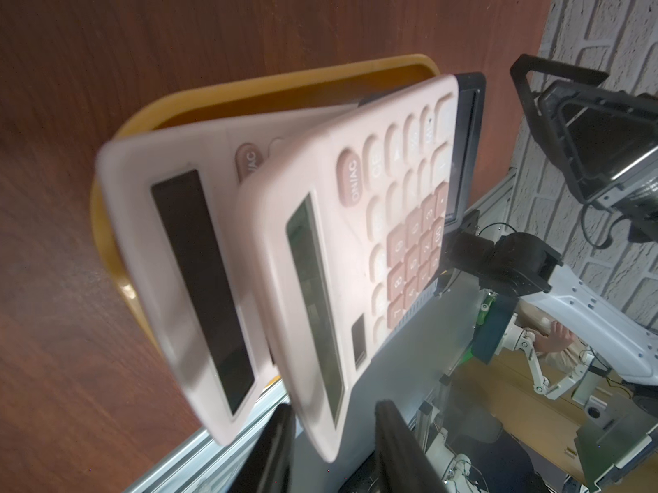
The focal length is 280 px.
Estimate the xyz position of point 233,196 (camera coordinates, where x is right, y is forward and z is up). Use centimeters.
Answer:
(-3.4, 10.0, 1.7)

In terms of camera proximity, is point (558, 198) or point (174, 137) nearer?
point (174, 137)

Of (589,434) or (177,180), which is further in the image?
(589,434)

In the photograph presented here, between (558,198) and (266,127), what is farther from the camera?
(558,198)

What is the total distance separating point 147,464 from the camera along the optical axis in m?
0.216

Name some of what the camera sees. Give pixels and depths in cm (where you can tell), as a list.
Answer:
- pink calculator [356,256]: 10.2 cm
- yellow storage box [109,240]

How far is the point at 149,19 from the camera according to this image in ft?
0.452

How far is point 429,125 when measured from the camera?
0.412 feet

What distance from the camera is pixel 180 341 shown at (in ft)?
0.295

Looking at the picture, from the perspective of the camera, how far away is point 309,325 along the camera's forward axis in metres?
0.084

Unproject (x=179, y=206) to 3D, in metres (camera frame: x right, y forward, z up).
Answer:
(-0.045, 0.085, 0.011)

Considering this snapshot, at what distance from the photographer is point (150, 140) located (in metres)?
0.076

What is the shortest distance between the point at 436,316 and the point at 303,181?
1.932ft

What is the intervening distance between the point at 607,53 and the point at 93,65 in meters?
0.709

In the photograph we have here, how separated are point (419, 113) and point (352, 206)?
0.055 m

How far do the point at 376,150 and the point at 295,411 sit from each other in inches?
3.39

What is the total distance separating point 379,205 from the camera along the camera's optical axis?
0.106 m

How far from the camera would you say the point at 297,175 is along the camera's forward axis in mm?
72
